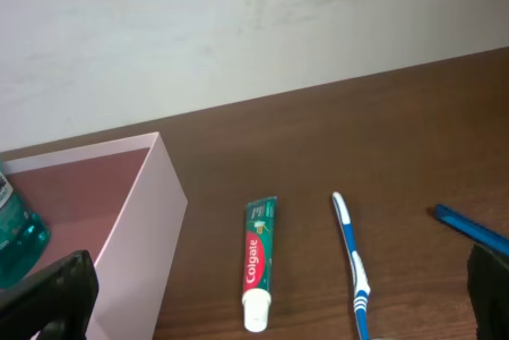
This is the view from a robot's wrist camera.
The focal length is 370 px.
Compute the lateral displacement of the toothpaste tube from the center of the fingertips. [inches] Reply in plain English. 0.5 inches left or so.
How far does the hand have to reach forward to get level with the blue-white toothbrush in inches? Reply in plain English. Approximately 4.7 inches.
How far apart sideways are the gripper tips and the blue-white toothbrush, and in what direction in inches? Reply in plain English. For the blue-white toothbrush: 2.5 inches right.
remaining fingertip advance to the toothpaste tube in inches? Reply in plain English. Still 8.8 inches.
